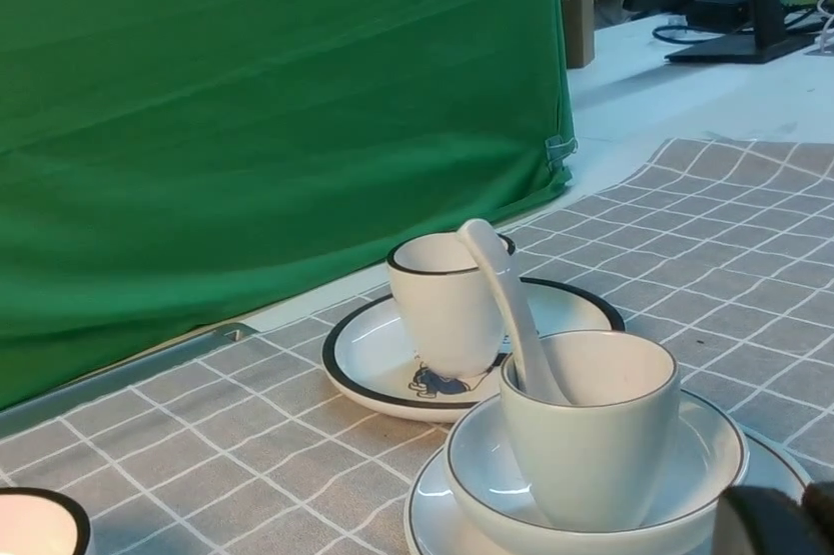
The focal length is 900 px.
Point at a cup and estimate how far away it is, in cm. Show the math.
Position in the image: (593, 445)
Endpoints: (507, 431), (677, 431)
Size in pixels = 677 - 507 = 170 px
Actual size ≈ 6.8 cm
Depth = focal length · actual size / size in pixels = 900 · 6.8 / 170 = 36.0 cm
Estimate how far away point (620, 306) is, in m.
0.640
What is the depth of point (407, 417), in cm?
49.7
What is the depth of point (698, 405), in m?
0.413
